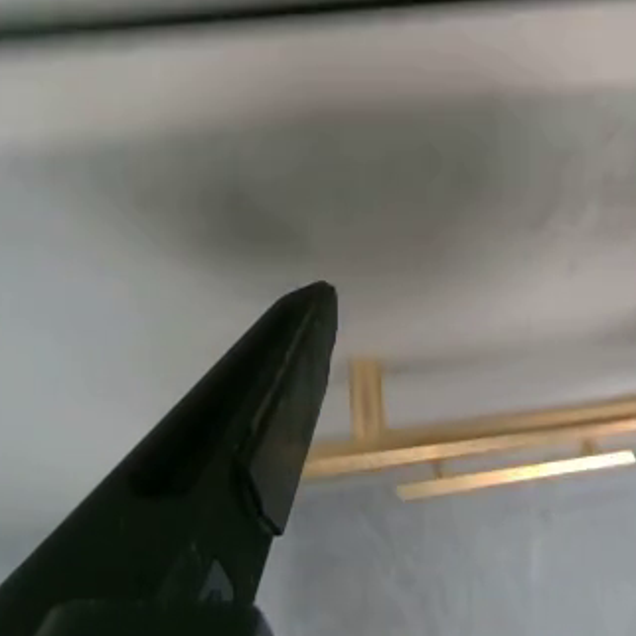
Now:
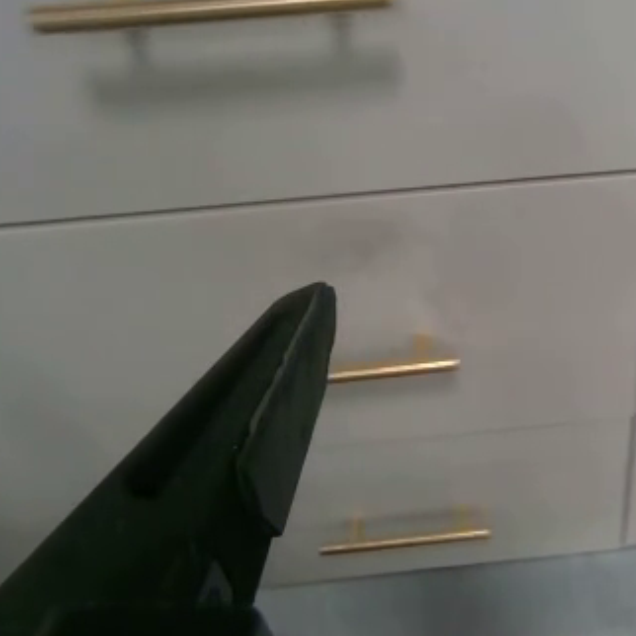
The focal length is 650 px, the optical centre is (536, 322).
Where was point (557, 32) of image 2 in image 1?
out of view
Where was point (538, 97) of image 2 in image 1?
out of view
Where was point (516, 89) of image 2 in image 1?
out of view
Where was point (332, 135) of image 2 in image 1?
out of view
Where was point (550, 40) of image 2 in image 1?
out of view
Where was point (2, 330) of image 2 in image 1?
out of view
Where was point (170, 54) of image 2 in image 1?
out of view
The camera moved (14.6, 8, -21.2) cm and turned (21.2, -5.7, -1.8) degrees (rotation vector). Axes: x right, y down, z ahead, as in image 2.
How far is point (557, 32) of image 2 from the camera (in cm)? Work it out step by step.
In image 1: out of view, so can't triangulate
Depth by eye ≈ 33.5 cm
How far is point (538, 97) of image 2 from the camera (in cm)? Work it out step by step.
In image 1: out of view, so can't triangulate
Depth by eye ≈ 36.0 cm
